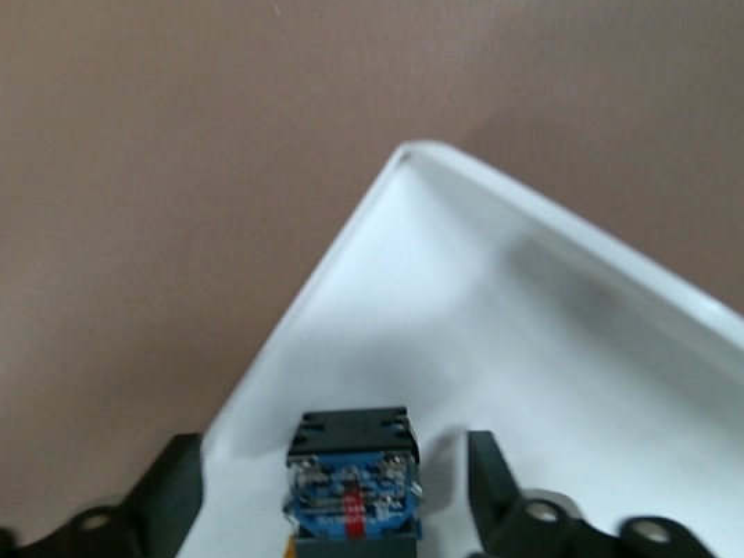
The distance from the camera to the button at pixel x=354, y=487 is 0.150 m.
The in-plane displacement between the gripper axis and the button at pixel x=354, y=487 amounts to 0.006 m right and 0.005 m down.
